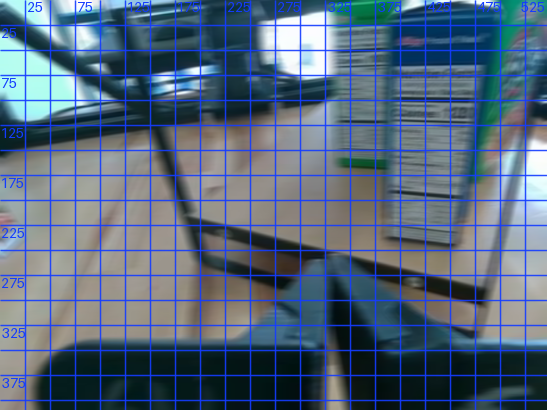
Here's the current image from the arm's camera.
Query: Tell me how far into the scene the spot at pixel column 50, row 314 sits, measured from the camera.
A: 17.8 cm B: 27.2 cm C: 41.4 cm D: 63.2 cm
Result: B
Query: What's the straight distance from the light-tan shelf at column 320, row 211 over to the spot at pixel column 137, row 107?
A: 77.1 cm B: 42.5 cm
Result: B
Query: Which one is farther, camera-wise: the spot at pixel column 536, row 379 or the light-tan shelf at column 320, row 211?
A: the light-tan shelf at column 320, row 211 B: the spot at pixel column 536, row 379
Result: A
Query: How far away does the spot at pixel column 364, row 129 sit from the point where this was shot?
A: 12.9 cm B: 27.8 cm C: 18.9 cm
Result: B
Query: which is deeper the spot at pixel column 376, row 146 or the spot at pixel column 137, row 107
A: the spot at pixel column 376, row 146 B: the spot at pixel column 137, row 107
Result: B
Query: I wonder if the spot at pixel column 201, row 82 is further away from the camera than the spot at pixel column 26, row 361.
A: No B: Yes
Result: B
